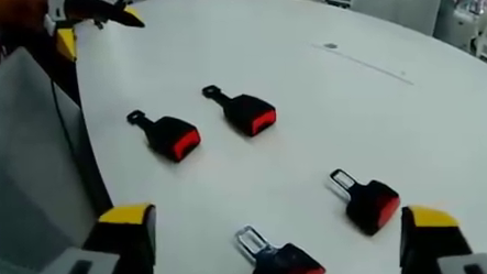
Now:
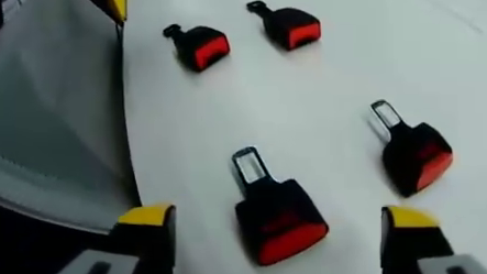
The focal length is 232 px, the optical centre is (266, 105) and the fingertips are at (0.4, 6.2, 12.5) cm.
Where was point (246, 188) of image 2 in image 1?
[254, 258]
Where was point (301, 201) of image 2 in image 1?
[301, 256]
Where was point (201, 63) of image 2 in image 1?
[179, 155]
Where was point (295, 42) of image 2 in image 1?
[256, 129]
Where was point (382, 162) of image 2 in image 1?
[347, 215]
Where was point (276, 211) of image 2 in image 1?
[285, 267]
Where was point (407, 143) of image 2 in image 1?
[363, 198]
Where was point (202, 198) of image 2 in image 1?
out of view
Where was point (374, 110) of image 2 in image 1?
[333, 178]
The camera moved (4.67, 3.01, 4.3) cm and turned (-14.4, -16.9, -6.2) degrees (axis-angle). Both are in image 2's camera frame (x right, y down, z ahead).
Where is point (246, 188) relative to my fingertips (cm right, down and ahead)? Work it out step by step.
Match in image 1: (254, 258)
Lens distortion: too large to triangulate
Depth ≈ 15.6 cm
Right of the camera ≈ -1.4 cm
Down from the camera ≈ 5.9 cm
Offset = (right, down, depth) - fingertips = (-1.4, 5.9, 15.6) - (0.4, 6.2, 12.5) = (-1.8, -0.3, 3.1) cm
Between the fingers? no
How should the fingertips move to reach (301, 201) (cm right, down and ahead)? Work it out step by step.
Match in image 1: (301, 256)
Lens distortion: large, but it mostly cancels out here
With the camera's turn undone = (301, 256) rotated by (14.4, 16.9, 6.2) degrees = (354, 197)
Shift in x = 354 - 301 = 53 px
Pixels from centre = 354 - 266 = 88 px
Depth = (focal length × move right - pixels from centre × move ahead) / shift = (232 × 4.67 - 88 × 4.3) / 53 = (1083.44 - 378.4) / 53 = 705.04 / 53 = 13.3 cm
Right of the camera ≈ 2.1 cm
Down from the camera ≈ 5.9 cm
Offset = (right, down, depth) - fingertips = (2.1, 5.9, 13.3) - (0.4, 6.2, 12.5) = (1.7, -0.3, 0.8) cm
Between the fingers? maybe
